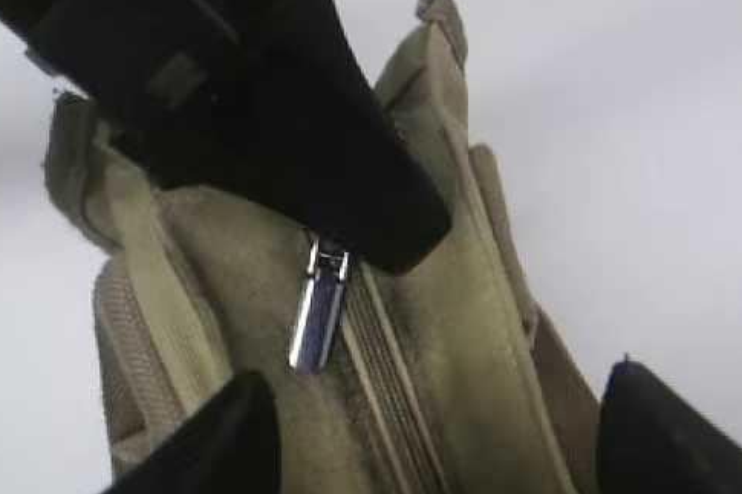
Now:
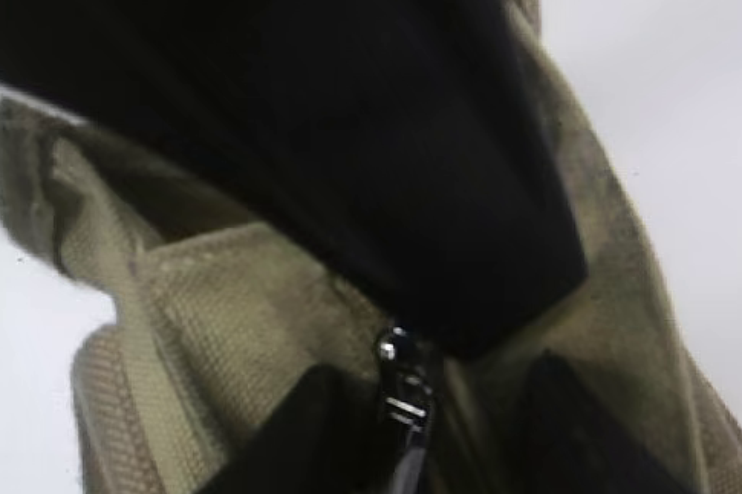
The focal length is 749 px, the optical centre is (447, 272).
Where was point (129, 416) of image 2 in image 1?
[134, 311]
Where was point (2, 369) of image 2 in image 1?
[45, 336]
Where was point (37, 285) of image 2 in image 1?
[76, 269]
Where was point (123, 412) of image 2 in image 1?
[129, 308]
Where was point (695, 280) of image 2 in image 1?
[624, 271]
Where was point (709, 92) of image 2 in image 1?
[642, 115]
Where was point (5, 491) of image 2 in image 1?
[43, 435]
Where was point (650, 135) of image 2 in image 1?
[590, 150]
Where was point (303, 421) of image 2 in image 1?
on the gripper
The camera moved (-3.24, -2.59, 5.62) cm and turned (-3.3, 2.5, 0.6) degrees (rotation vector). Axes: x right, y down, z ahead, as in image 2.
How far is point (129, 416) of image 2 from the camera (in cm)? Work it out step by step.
In image 1: (134, 311)
Lens distortion: small
Corrected for the turn = (134, 311) rotated by (3.3, -2.5, -0.6) degrees = (96, 272)
Shift in y = 272 − 416 = -144 px
Pixels from centre = 272 − 272 = 0 px
Depth = (focal length × move down − pixels from centre × move ahead) / shift = (749 × (-2.59) − 0 × 5.62) / (-144) = (-1939.91 − 0) / (-144) = -1939.91 / (-144) = 13.5 cm
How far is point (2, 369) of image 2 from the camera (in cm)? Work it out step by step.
In image 1: (45, 336)
Lens distortion: small
Corrected for the turn = (45, 336) rotated by (3.3, -2.5, -0.6) degrees = (4, 298)
Shift in y = 298 − 369 = -71 px
Pixels from centre = 298 − 272 = 26 px
Depth = (focal length × move down − pixels from centre × move ahead) / shift = (749 × (-2.59) − 26 × 5.62) / (-71) = (-1939.91 − 146.12) / (-71) = -2086.03 / (-71) = 29.4 cm
